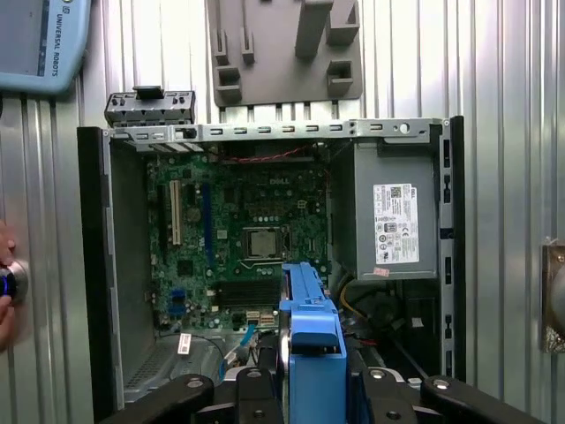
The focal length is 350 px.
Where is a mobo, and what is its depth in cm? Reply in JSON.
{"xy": [239, 239], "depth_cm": 47.7}
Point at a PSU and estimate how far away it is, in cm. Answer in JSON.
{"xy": [396, 221], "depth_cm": 34.0}
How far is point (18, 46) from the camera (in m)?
0.45
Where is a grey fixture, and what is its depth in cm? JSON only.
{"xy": [283, 54], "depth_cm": 48.2}
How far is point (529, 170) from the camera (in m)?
0.50
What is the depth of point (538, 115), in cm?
49.8
